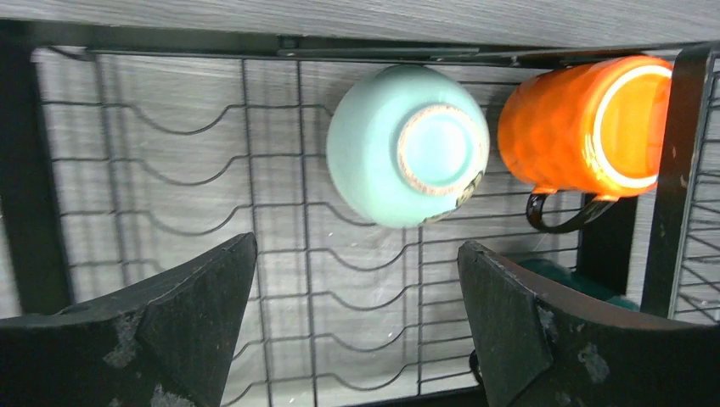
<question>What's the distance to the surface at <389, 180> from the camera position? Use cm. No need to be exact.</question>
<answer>~22 centimeters.</answer>
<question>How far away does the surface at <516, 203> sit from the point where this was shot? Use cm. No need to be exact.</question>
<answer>~31 centimeters.</answer>
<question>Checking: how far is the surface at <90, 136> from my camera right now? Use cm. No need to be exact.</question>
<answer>~26 centimeters.</answer>
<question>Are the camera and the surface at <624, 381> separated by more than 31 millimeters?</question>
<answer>Yep.</answer>
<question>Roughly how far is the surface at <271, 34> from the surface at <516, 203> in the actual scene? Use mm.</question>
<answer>~229 millimeters.</answer>
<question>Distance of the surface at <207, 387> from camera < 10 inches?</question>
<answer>Yep.</answer>
